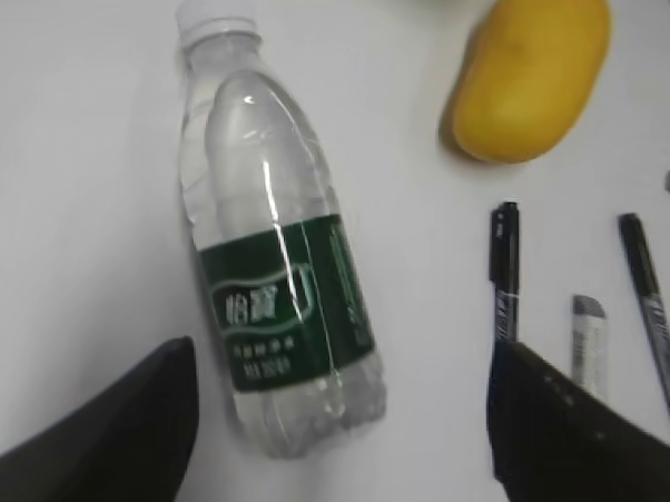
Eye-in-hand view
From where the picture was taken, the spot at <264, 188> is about 197 millimetres away.
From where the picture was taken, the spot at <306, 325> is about 193 millimetres away.
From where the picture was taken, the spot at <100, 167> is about 221 millimetres away.
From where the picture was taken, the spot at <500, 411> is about 113 millimetres away.
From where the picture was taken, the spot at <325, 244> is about 201 millimetres away.
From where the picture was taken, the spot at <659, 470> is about 73 millimetres away.
